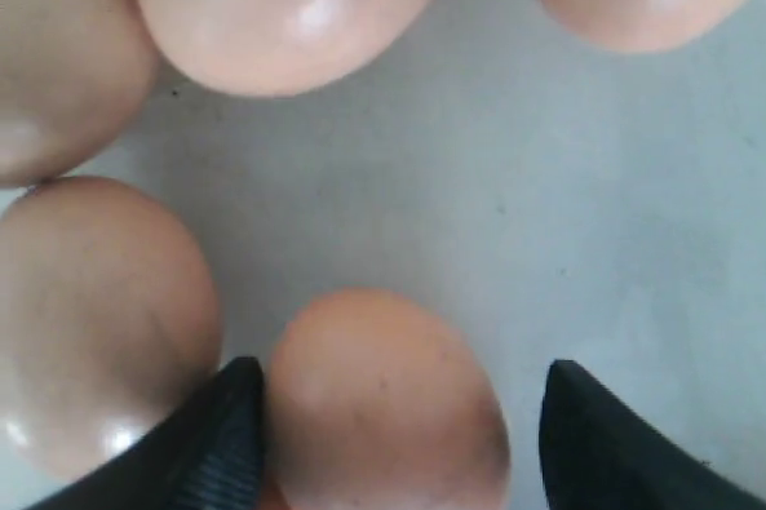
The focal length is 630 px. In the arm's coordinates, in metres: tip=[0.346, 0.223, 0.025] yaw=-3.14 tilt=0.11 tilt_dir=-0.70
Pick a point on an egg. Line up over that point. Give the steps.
Egg: pixel (381, 430)
Where the gripper would land: (408, 402)
Error right in the picture ≈ -0.003 m
Error up in the picture ≈ 0.008 m (measured in the arm's xy plane; from this camera angle, the point appears below the landing spot)
Picture right, in the arm's axes = (cos(yaw), sin(yaw)) = (cos(-3.14), sin(-3.14)) = (-1.000, -0.002)
Picture up, in the arm's axes = (-sin(yaw), cos(yaw)) = (0.002, -1.000)
Move = error right × picture right + error up × picture up = -0.003 × (-1.000, -0.002) + 0.008 × (0.002, -1.000) = (0.003, -0.008) m
New position = tip + move = (0.346, 0.223) + (0.003, -0.008) = (0.349, 0.215) m
Distance to move = √(0.003² + (-0.008)²) = 0.009 m
Lined up to begin with (within 0.02 m)? 0.009 < 0.02, so yes
